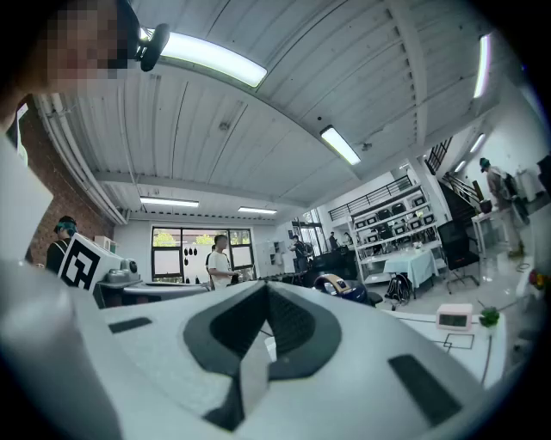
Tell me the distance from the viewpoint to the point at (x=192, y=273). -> 360.6 centimeters.
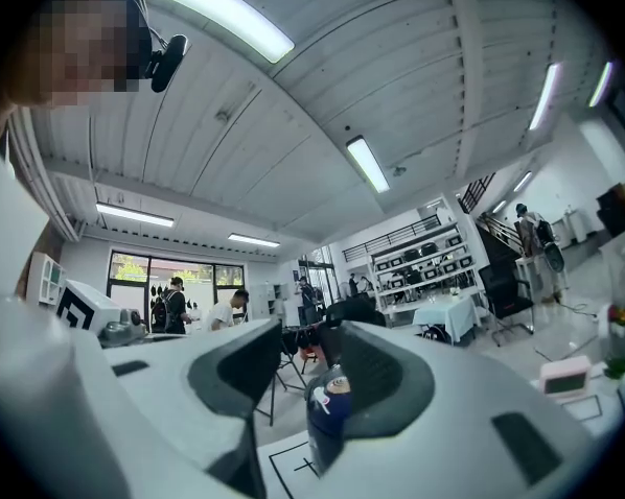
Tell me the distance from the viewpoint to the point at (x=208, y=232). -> 299.9 centimeters.
